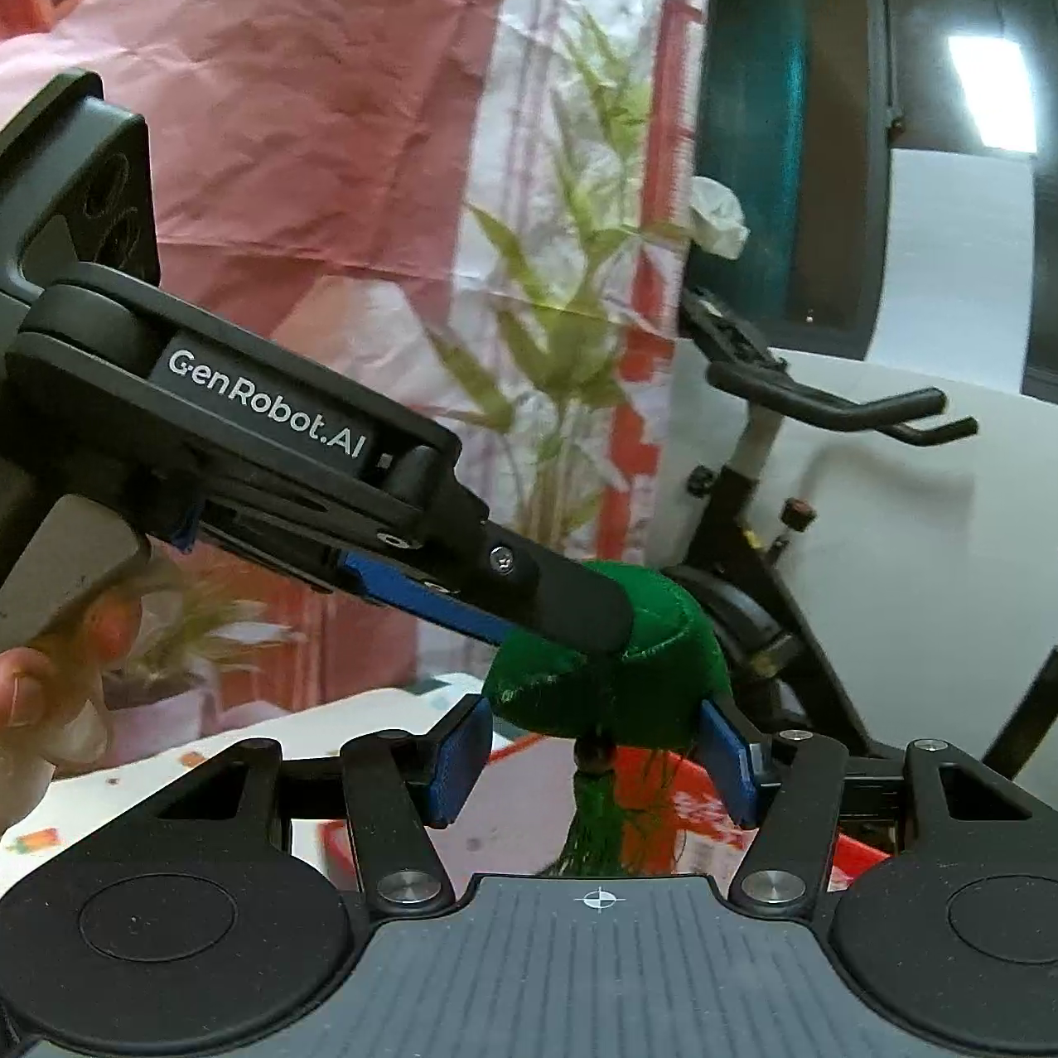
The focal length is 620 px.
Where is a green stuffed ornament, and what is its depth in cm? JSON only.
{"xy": [642, 697], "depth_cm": 14.3}
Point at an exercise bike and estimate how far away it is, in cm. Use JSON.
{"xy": [785, 682], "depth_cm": 92.3}
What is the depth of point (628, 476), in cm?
85.0
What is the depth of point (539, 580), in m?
0.124
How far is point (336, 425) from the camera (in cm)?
9.1
